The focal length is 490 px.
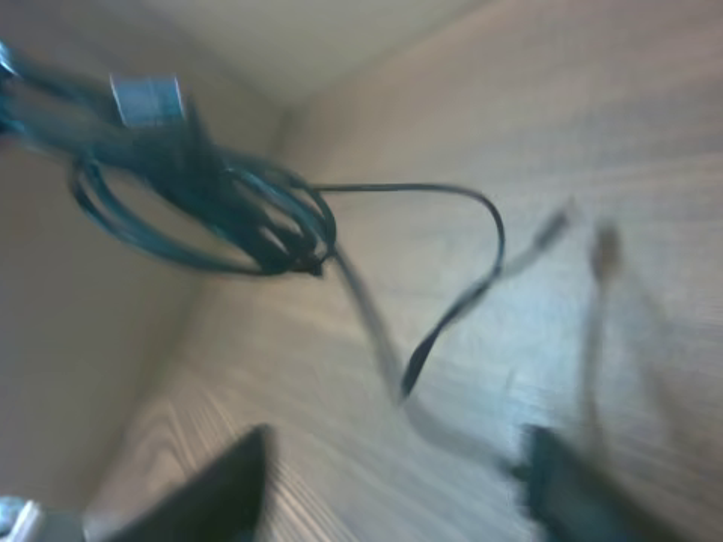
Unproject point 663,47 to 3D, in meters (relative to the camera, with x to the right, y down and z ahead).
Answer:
(0.190, -0.141, 0.289)

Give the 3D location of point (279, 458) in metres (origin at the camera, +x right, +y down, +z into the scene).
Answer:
(-0.071, 0.165, 0.436)

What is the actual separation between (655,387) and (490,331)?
10.9 centimetres

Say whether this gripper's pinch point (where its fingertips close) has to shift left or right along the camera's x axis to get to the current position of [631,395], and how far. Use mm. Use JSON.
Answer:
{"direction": "right", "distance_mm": 118}

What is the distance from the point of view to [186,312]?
2.896 feet

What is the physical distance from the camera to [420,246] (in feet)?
1.33

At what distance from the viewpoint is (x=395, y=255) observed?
432 millimetres

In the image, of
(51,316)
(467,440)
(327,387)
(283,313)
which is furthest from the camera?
(51,316)

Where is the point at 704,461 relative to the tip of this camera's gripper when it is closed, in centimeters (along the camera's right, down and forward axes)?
(13.0, 4.2, 8.9)

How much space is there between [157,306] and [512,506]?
750 mm

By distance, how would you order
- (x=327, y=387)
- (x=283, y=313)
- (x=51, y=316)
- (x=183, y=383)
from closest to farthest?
(x=327, y=387)
(x=283, y=313)
(x=183, y=383)
(x=51, y=316)

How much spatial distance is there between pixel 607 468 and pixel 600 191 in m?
0.16

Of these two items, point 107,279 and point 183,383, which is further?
point 107,279

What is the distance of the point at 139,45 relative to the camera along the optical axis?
2.725 ft

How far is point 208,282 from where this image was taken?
85.5 centimetres

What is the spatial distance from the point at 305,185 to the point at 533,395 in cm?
50.1

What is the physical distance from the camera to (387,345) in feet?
1.26

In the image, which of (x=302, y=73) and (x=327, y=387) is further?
(x=302, y=73)

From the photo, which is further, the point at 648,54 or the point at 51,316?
the point at 51,316

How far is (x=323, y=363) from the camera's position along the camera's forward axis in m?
0.45

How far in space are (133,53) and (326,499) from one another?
78.2 centimetres

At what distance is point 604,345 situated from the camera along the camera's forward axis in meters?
0.24

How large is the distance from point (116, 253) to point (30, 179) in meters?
0.16

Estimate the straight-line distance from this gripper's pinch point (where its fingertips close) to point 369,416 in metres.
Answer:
0.28

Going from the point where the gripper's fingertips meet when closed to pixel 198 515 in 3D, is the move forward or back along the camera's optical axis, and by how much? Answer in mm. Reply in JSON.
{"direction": "back", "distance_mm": 32}

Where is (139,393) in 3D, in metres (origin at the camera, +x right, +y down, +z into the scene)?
(-0.372, 0.207, 0.856)

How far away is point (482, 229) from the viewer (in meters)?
0.35
